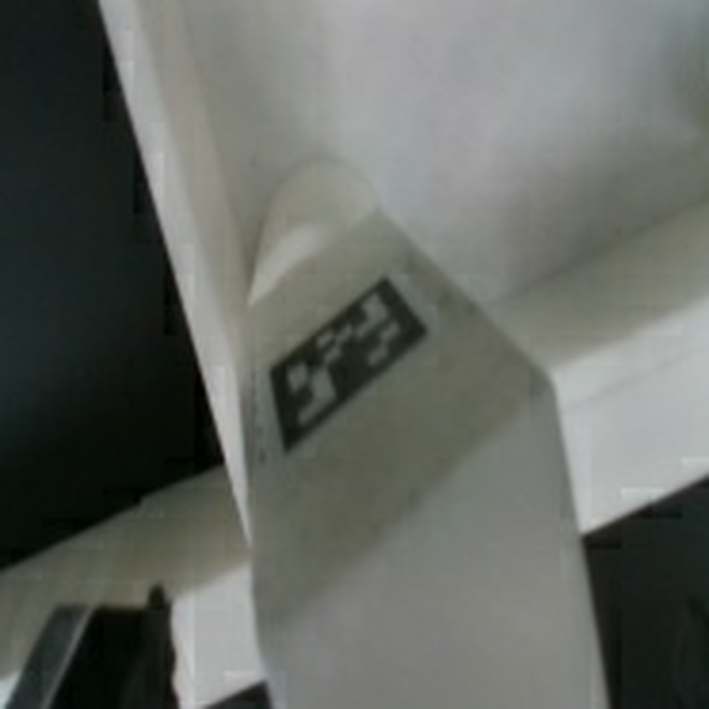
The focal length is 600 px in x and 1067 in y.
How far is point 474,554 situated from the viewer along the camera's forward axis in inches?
2.24

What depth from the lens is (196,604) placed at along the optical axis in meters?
0.148

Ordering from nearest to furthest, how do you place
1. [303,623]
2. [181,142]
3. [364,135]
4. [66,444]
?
[303,623], [181,142], [364,135], [66,444]

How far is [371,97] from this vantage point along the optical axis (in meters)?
0.142

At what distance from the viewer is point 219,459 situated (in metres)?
0.170

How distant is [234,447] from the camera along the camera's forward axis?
0.136 m

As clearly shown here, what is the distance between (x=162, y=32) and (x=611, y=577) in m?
0.150

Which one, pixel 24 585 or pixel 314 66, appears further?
pixel 24 585

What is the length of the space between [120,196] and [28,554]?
0.070 meters

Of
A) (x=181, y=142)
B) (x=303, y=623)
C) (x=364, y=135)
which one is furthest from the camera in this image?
(x=364, y=135)

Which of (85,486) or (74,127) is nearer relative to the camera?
(74,127)

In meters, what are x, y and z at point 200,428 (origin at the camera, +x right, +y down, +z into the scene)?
(-0.042, 0.011, 0.167)

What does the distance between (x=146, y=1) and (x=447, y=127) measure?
68mm

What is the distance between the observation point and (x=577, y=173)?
0.147 meters

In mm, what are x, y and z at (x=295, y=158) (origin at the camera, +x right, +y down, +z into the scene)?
(-14, -27, 145)

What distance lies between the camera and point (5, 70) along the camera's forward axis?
0.142 m

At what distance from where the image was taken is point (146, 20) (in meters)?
0.115

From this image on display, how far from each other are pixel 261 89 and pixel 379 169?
0.030 meters

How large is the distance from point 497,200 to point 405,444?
0.312ft

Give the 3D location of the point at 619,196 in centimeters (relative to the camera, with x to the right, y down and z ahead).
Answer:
(6.7, -2.2, 14.9)

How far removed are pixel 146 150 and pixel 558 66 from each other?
0.305ft

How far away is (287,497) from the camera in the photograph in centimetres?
6.8

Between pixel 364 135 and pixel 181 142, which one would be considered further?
pixel 364 135
